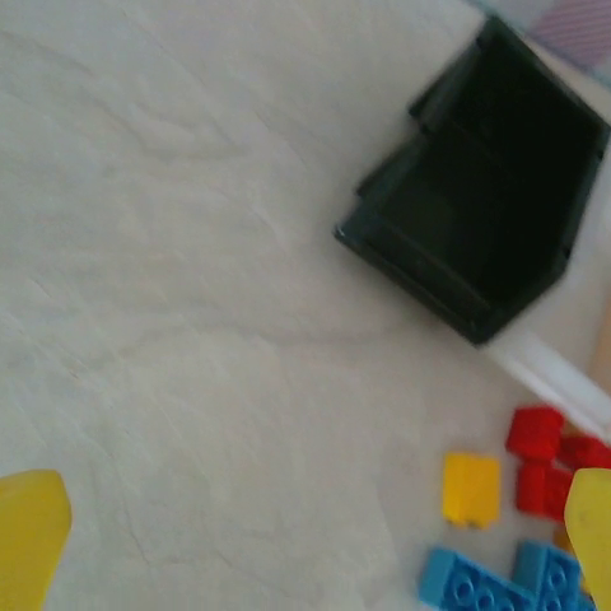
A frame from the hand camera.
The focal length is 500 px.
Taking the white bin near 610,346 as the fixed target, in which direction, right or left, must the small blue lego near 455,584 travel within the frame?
Right

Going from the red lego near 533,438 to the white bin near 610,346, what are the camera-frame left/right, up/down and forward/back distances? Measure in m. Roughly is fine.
Right by 0.08m, up by 0.05m, forward by 0.06m

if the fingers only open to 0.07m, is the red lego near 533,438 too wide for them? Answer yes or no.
No

